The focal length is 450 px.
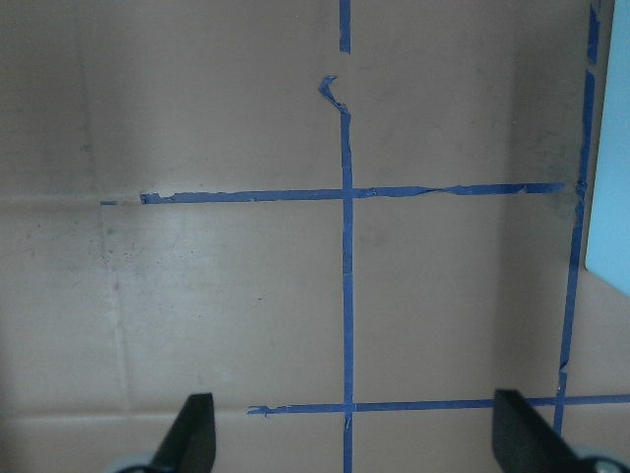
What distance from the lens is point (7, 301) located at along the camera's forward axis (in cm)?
47.5

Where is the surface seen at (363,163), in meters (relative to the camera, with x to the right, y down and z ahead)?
(0.042, -0.069, 0.450)

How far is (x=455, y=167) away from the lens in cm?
45.2

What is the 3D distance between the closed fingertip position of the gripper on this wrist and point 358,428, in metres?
0.387

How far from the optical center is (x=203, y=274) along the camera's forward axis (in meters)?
0.472

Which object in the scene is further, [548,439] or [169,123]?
[169,123]

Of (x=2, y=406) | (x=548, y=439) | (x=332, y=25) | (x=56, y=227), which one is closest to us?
(x=548, y=439)

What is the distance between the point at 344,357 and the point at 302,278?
0.100m

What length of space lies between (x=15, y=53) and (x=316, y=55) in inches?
11.16

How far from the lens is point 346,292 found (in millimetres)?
478

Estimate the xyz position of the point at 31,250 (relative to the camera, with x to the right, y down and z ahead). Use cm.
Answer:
(-29.7, 1.8, 46.4)

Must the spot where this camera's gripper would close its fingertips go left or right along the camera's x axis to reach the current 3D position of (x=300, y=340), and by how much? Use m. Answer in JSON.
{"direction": "left", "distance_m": 0.033}

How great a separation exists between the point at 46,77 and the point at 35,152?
0.073 meters

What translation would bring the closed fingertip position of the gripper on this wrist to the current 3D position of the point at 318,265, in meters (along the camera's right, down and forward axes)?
(-0.013, -0.027, 0.312)

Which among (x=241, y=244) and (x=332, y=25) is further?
(x=241, y=244)

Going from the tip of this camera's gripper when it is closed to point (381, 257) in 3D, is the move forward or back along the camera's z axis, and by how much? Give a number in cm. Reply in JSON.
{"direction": "forward", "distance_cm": 31.1}

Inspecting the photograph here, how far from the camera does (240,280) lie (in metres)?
0.473

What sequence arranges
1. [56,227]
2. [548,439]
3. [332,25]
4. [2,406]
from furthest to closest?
1. [2,406]
2. [56,227]
3. [332,25]
4. [548,439]

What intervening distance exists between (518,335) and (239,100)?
379mm

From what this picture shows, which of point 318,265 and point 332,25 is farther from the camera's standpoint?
point 318,265

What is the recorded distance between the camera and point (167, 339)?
19.15 inches

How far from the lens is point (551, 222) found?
0.465 meters

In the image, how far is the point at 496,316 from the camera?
0.485 metres

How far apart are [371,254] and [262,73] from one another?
20.8 centimetres

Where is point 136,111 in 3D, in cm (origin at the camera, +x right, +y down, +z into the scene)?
(-17.8, -11.7, 43.7)

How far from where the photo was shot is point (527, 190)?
0.457m

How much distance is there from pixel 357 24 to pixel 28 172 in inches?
13.84
